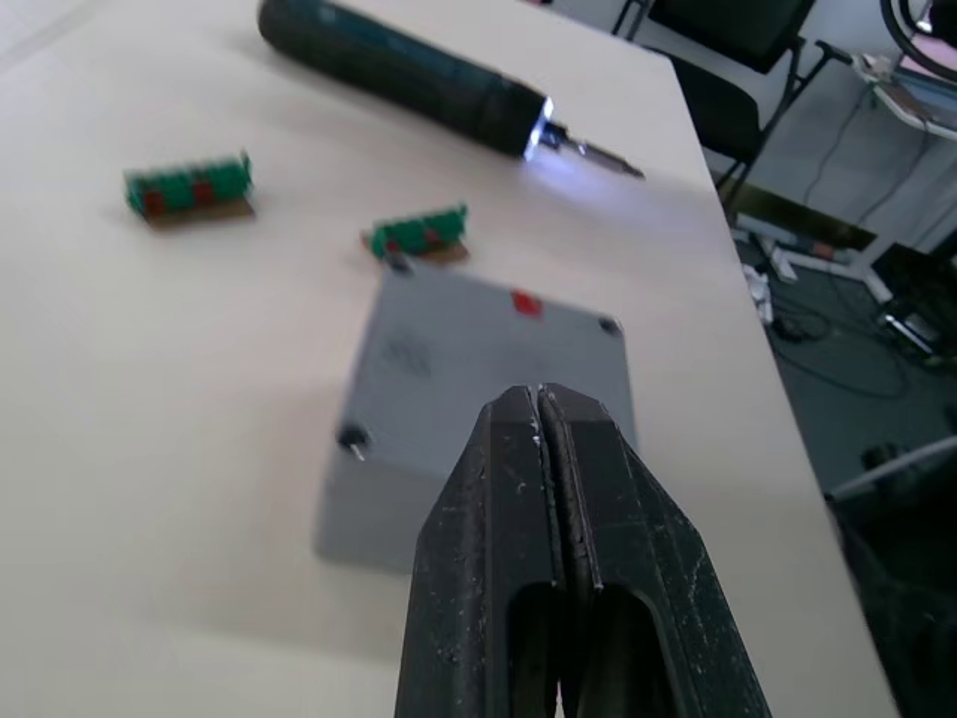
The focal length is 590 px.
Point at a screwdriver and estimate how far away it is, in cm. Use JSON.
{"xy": [480, 103], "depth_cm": 31.5}
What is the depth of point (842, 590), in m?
0.20
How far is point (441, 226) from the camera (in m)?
0.24
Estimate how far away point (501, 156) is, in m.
0.33
